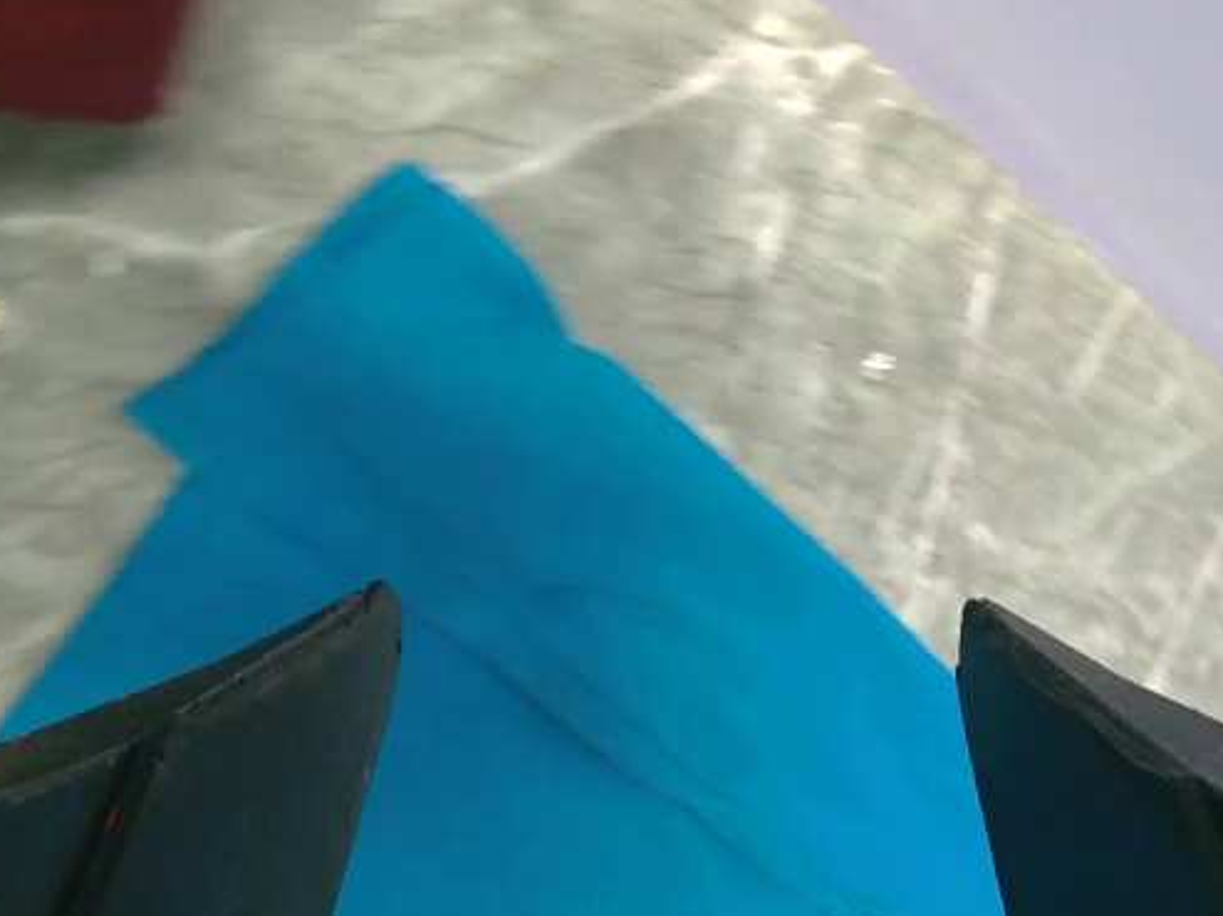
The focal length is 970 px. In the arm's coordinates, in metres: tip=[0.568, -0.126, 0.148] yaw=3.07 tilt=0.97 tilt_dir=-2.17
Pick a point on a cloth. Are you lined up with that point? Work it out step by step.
Cloth: at (672, 847)
Spot straight below the gripper: (404, 531)
Gap right in the image ≈ 0.085 m
Gap up in the image ≈ -0.108 m
Image right, in the arm's axes = (cos(yaw), sin(yaw)) = (cos(3.07), sin(3.07)) = (-0.997, 0.072)
Image up, in the arm's axes = (-sin(yaw), cos(yaw)) = (-0.072, -0.997)
Move = gap right × image right + gap up × image up = 0.085 × (-0.997, 0.072) + (-0.108) × (-0.072, -0.997) = (-0.077, 0.114) m
Goal = tip + move = (0.568, -0.126) + (-0.077, 0.114) = (0.491, -0.012) m
Length of the move = √((-0.077)² + 0.114²) = 0.138 m
Lined up (within 0.02 m)? 0.138 ≥ 0.02, so no
